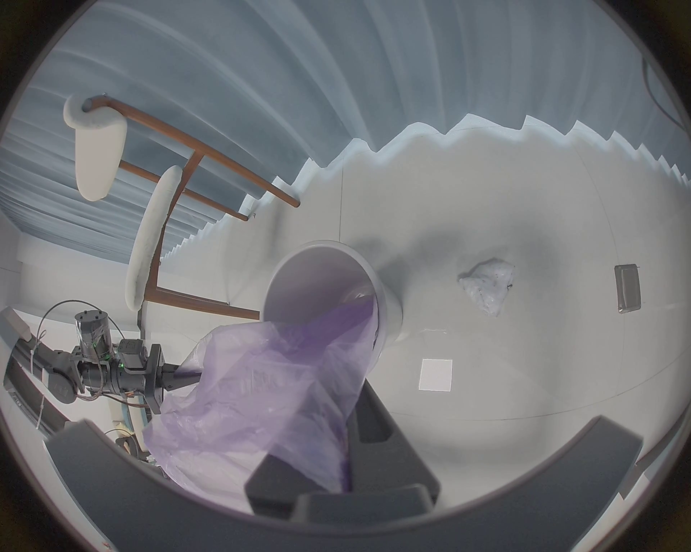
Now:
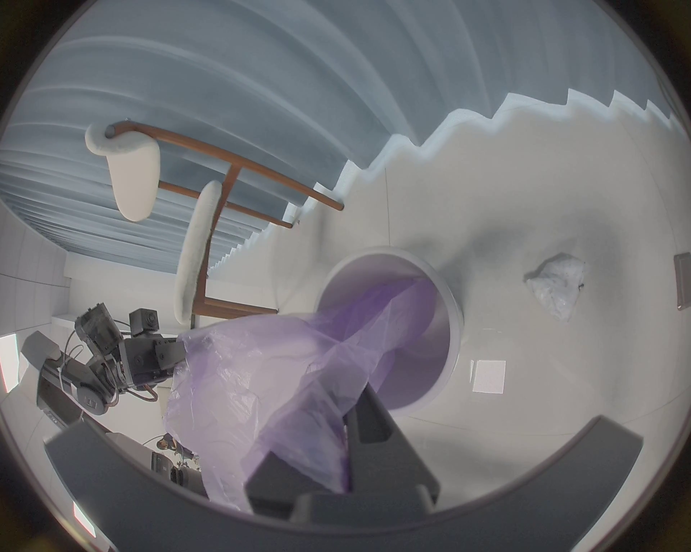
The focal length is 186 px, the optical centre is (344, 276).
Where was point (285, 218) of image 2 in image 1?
[241, 210]
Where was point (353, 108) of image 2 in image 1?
[319, 110]
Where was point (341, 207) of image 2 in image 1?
[297, 204]
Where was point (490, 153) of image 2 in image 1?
[440, 166]
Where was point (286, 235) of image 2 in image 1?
[240, 228]
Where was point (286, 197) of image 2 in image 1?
[245, 188]
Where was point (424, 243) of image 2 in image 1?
[370, 243]
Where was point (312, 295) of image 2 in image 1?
[263, 288]
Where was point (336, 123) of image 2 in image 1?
[301, 123]
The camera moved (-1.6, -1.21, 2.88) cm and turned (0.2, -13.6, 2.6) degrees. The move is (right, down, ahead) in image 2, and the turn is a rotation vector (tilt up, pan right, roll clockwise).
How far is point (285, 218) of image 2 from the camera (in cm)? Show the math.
Same point in image 1: (241, 210)
Lens distortion: too large to triangulate
Depth ≈ 91.3 cm
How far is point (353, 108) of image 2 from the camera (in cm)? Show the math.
Same point in image 1: (319, 110)
Lens distortion: too large to triangulate
Depth ≈ 39.4 cm
